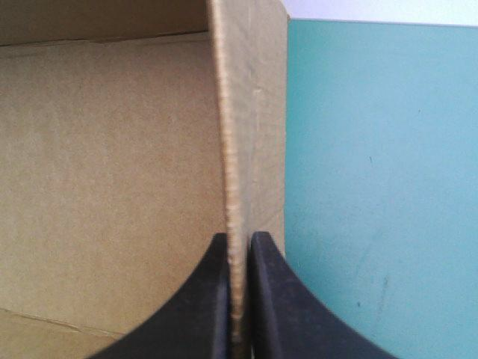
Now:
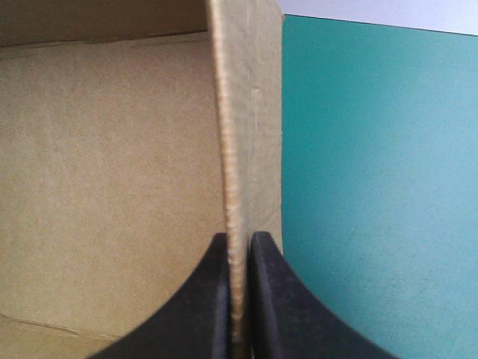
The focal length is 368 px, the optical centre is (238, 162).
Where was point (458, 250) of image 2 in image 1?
[316, 183]
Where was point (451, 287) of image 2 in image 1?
[313, 212]
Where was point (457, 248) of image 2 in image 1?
[316, 182]
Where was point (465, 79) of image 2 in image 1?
[315, 50]
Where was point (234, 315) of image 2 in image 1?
on the gripper
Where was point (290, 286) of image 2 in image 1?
on the gripper
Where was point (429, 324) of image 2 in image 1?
[299, 243]
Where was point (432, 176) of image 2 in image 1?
[295, 130]
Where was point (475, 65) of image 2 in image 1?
[322, 38]
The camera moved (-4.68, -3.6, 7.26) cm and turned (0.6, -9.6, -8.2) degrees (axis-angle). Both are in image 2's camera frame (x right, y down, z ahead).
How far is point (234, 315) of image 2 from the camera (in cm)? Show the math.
Match in image 1: it moves with the camera, so can't triangulate
Depth: about 10.2 cm
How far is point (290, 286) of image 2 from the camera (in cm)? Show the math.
Match in image 1: it moves with the camera, so can't triangulate
Depth: about 8.6 cm
